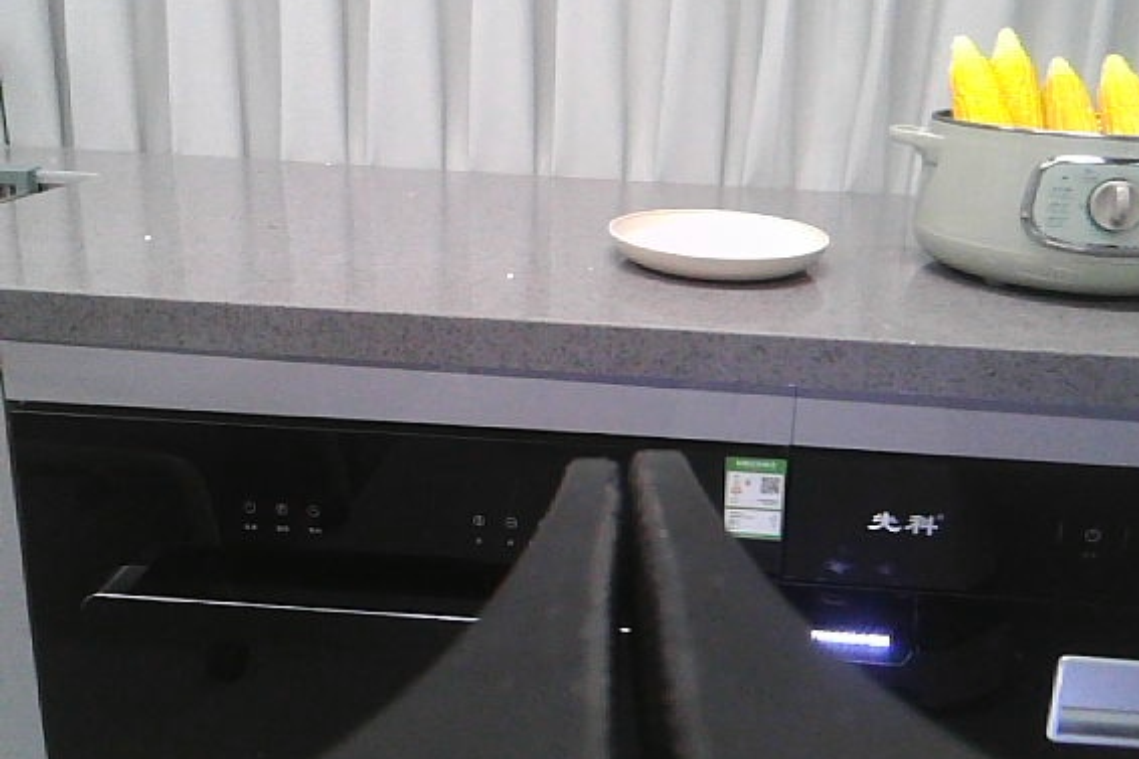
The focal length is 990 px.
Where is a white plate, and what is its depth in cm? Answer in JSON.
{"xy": [699, 244], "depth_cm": 91.2}
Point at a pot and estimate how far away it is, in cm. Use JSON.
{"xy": [1021, 206], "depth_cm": 82.4}
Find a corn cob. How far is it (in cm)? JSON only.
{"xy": [1129, 113], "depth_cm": 88.9}
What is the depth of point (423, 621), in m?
0.787
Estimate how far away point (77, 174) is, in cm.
117.7
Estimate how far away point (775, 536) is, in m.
0.760
